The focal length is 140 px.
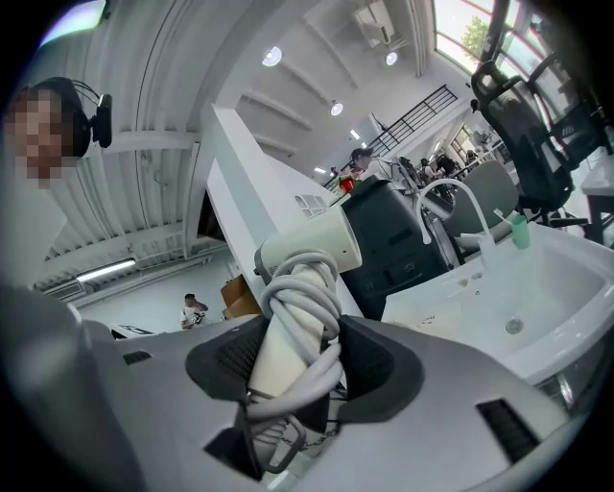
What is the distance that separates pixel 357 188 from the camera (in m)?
0.658

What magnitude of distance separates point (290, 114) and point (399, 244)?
526.3 centimetres

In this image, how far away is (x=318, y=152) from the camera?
219.33 inches

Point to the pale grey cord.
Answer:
(310,287)

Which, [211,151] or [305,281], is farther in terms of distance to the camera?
[211,151]

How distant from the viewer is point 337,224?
4.60 inches

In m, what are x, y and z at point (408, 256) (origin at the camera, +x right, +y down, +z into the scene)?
(0.505, 0.059, 0.626)

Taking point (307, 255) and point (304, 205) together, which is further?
point (304, 205)

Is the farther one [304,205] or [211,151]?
[304,205]

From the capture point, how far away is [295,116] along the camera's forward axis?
388.4 centimetres

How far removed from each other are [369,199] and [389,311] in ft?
1.753

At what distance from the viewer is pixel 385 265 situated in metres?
0.693

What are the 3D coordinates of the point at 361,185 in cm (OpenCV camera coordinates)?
(27.0, -28.2, 65.1)

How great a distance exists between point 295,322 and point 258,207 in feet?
2.268

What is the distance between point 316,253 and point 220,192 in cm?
205.2

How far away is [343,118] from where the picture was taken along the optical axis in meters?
4.399

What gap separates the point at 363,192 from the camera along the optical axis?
674 millimetres

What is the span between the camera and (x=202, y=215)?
2.306m
